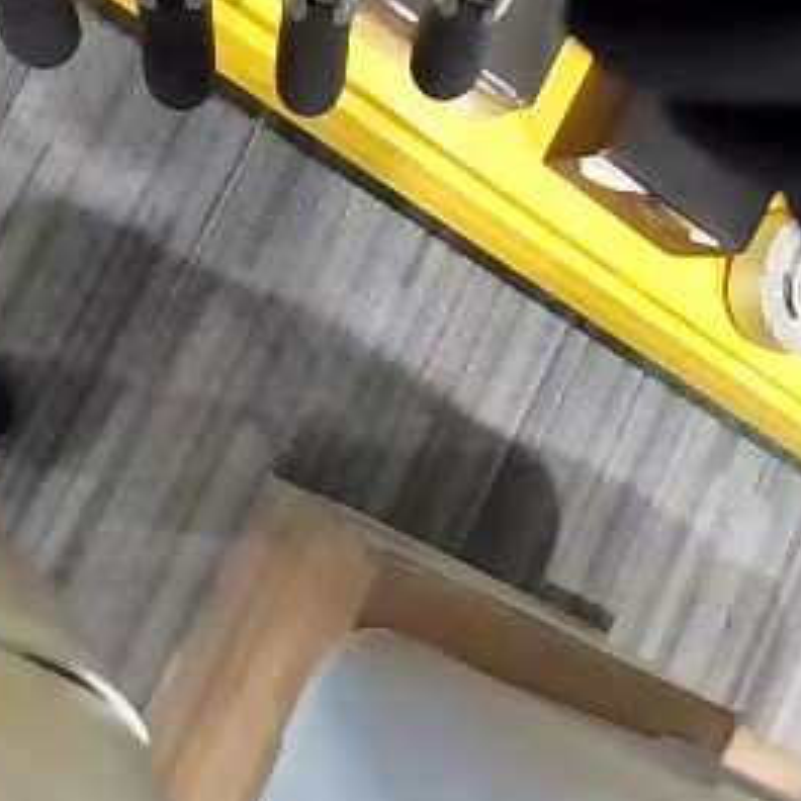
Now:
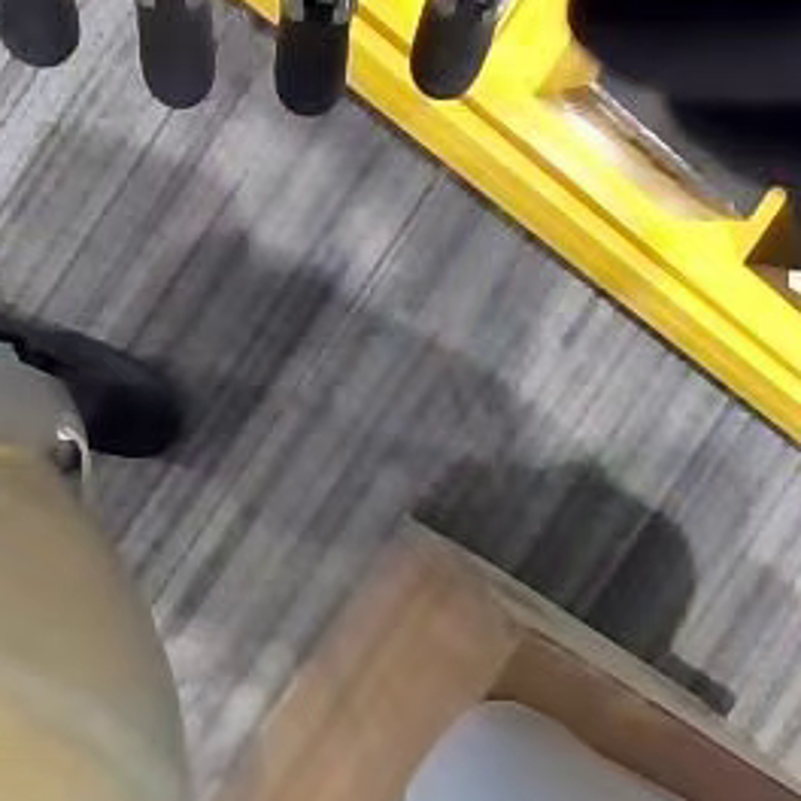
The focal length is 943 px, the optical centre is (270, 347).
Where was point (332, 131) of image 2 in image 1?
[140, 83]
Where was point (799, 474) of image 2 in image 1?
[642, 390]
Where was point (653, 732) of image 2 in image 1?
[525, 646]
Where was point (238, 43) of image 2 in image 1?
out of view
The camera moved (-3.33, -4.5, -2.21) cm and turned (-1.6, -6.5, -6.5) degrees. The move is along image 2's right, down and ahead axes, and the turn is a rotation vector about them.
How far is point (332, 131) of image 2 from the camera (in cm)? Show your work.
Match in image 1: (140, 83)
Lens distortion: small
With the camera's turn undone = (140, 83) rotated by (1.6, 6.5, 6.5) degrees = (279, 49)
Disparity in y = 49 − 131 = -82 px
Pixels from centre = 49 − 347 = -298 px
Depth = (focal length × move down − pixels from centre × move ahead) ÷ disparity = (943 × (-4.5) − (-298) × (-2.21)) ÷ (-82) = (-4243.5 − 658.58) ÷ (-82) = -4902.08 ÷ (-82) = 59.8 cm
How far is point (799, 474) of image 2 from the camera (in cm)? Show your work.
Match in image 1: (642, 390)
Lens distortion: small
With the camera's turn undone = (642, 390) rotated by (1.6, 6.5, 6.5) degrees = (765, 416)
Disparity in y = 416 − 474 = -58 px
Pixels from centre = 416 − 347 = 69 px
Depth = (focal length × move down − pixels from centre × move ahead) ÷ disparity = (943 × (-4.5) − 69 × (-2.21)) ÷ (-58) = (-4243.5 − (-152.49)) ÷ (-58) = -4091.01 ÷ (-58) = 70.5 cm
